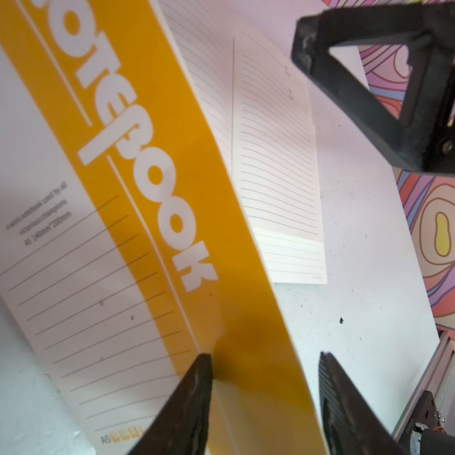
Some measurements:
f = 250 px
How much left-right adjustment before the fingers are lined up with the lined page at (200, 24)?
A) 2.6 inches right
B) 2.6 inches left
B
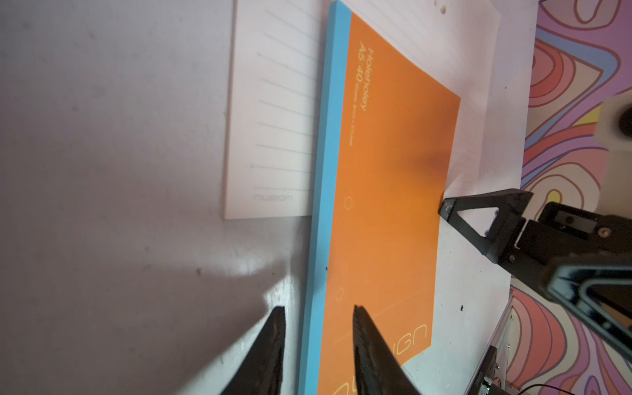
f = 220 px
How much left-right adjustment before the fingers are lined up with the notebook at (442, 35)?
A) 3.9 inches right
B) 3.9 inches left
A
